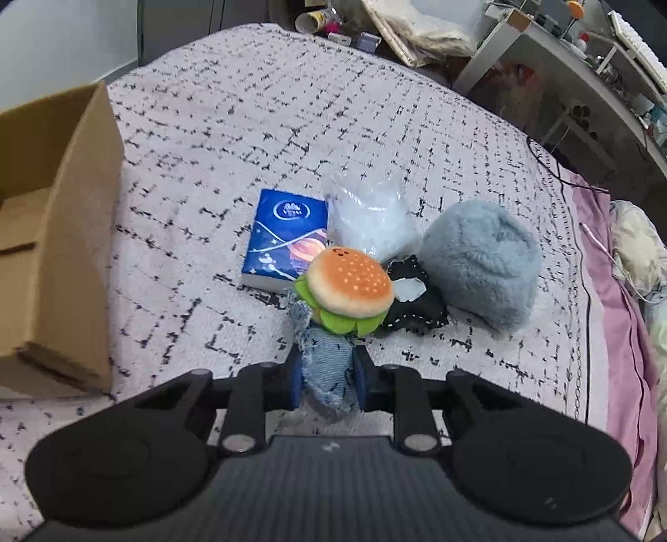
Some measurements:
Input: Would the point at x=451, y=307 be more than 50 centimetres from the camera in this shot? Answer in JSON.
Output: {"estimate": false}
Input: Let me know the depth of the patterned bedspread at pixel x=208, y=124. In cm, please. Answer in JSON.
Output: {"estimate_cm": 26.7}
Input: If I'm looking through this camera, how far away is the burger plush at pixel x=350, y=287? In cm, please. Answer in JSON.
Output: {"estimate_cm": 15.3}
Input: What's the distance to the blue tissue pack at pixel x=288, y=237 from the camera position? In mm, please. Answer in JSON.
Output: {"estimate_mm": 196}
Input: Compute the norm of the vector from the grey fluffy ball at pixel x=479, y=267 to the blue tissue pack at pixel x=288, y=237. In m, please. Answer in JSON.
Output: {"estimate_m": 0.121}
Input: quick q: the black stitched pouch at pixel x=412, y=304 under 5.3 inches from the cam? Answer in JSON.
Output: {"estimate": false}
